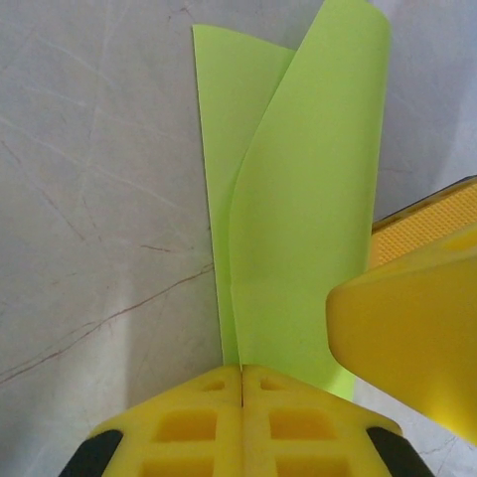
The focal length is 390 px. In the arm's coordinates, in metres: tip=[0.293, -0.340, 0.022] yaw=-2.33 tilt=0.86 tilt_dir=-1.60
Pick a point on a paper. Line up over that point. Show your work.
Paper: at (291, 124)
Where the gripper would land: (242, 387)
Offset right in the image ≈ 0.017 m
Offset up in the image ≈ 0.067 m
Image right, in the arm's axes = (cos(yaw), sin(yaw)) = (cos(-2.33), sin(-2.33)) = (-0.688, -0.725)
Image up, in the arm's axes = (-sin(yaw), cos(yaw)) = (0.725, -0.688)
Move = offset right × image right + offset up × image up = 0.017 × (-0.688, -0.725) + 0.067 × (0.725, -0.688) = (0.037, -0.058) m
Goal = tip + move = (0.293, -0.340) + (0.037, -0.058) = (0.330, -0.398) m
Length of the move = √(0.037² + (-0.058)²) = 0.069 m
Lined up before moving (within 0.02 m)? 0.069 ≥ 0.02, so no
